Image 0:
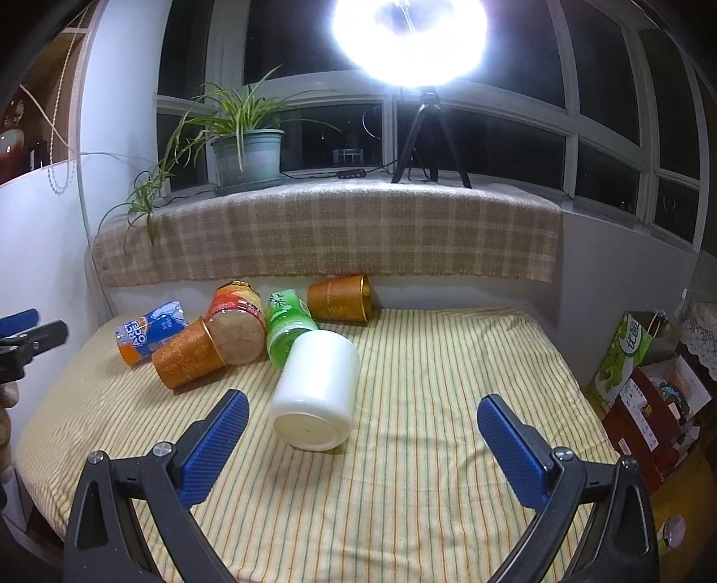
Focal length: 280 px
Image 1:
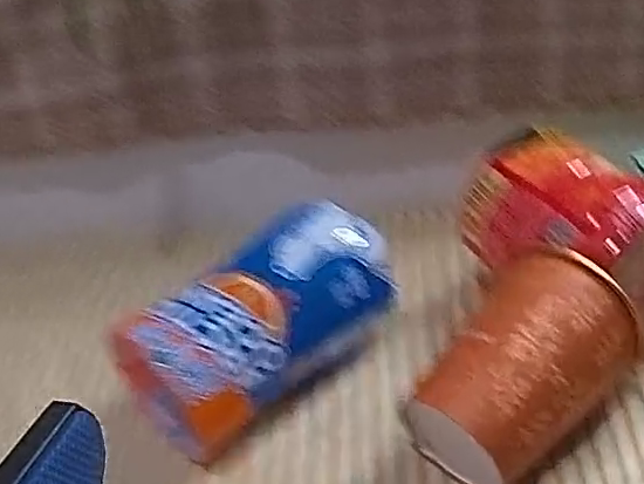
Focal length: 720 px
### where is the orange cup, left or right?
right

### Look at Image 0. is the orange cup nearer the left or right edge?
left

